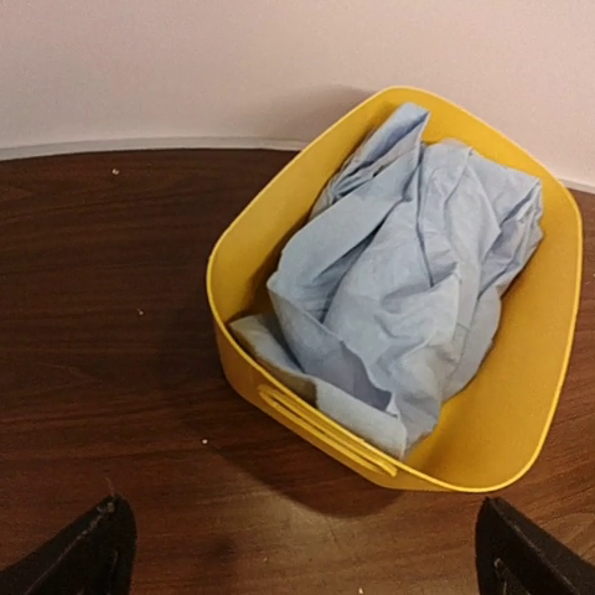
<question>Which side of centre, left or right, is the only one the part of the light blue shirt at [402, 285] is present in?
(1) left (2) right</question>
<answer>2</answer>
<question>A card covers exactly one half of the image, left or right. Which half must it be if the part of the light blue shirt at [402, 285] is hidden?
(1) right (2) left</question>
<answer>1</answer>
